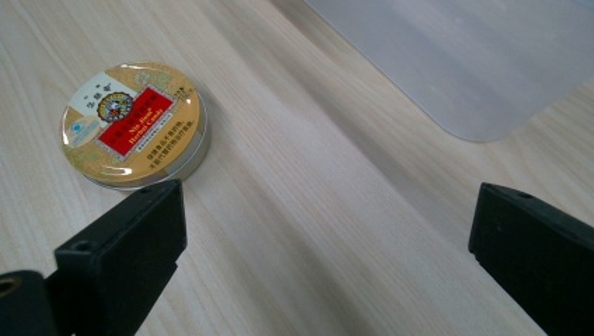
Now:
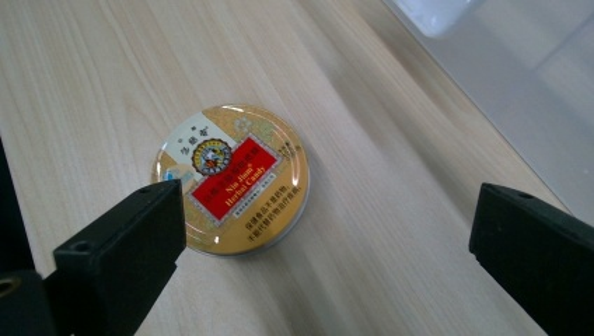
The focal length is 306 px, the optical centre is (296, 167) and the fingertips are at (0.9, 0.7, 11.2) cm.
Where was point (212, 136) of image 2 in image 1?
[115, 90]
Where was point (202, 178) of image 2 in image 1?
[107, 125]
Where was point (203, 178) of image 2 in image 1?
[108, 124]
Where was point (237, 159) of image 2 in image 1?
[138, 105]
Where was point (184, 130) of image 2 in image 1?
[89, 88]
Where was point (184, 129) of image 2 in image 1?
[89, 87]
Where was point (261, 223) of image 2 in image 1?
[160, 153]
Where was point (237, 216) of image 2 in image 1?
[139, 150]
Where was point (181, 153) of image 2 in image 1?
[87, 107]
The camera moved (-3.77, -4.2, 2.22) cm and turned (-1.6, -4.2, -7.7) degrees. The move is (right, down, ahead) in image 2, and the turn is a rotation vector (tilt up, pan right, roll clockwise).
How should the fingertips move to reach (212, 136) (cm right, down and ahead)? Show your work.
Match in image 1: (115, 90)
Lens distortion: small
With the camera's turn undone = (115, 90) rotated by (1.6, 4.2, 7.7) degrees = (155, 63)
Disparity in y = 63 - 136 = -73 px
Pixels from centre = 63 - 167 = -104 px
Depth = (focal length * move down - pixels from centre * move ahead) / disparity = (306 * (-4.2) - (-104) * 2.22) / (-73) = (-1285.2 - (-230.88)) / (-73) = -1054.32 / (-73) = 14.4 cm
Right of the camera = (x - centre x) * depth / focal length = (212 - 296) * 14.4 / 306 = -4.0 cm
Down from the camera = (y - centre y) * depth / focal length = (136 - 167) * 14.4 / 306 = -1.5 cm
From the fingertips = (right, down, depth) - fingertips = (-4.0, -1.5, 14.4) - (0.9, 0.7, 11.2) = (-4.9, -2.2, 3.2) cm
Between the fingers? no
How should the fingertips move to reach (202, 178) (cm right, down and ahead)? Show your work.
Match in image 1: (107, 125)
Lens distortion: small
With the camera's turn undone = (107, 125) rotated by (1.6, 4.2, 7.7) degrees = (143, 95)
Disparity in y = 95 - 178 = -83 px
Pixels from centre = 95 - 167 = -72 px
Depth = (focal length * move down - pixels from centre * move ahead) / disparity = (306 * (-4.2) - (-72) * 2.22) / (-83) = (-1285.2 - (-159.84)) / (-83) = -1125.36 / (-83) = 13.6 cm
Right of the camera = (x - centre x) * depth / focal length = (202 - 296) * 13.6 / 306 = -4.2 cm
Down from the camera = (y - centre y) * depth / focal length = (178 - 167) * 13.6 / 306 = 0.5 cm
From the fingertips = (right, down, depth) - fingertips = (-4.2, 0.5, 13.6) - (0.9, 0.7, 11.2) = (-5.1, -0.2, 2.4) cm
Between the fingers? no
